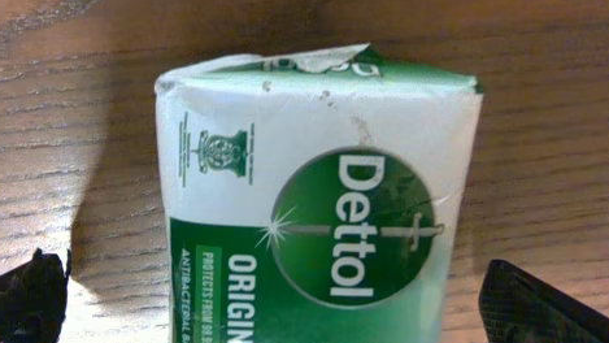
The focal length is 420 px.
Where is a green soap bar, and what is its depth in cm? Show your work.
Location: (322, 244)
Endpoints: (165, 208), (459, 208)
Span in pixels = 459 − 165 = 294 px
True span ≈ 5.0 cm
Depth = focal length × true span ÷ span in pixels = 420 × 5.0 ÷ 294 = 7.1 cm
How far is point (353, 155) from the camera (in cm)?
6.8
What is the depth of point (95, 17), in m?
0.09
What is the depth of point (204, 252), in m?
0.07
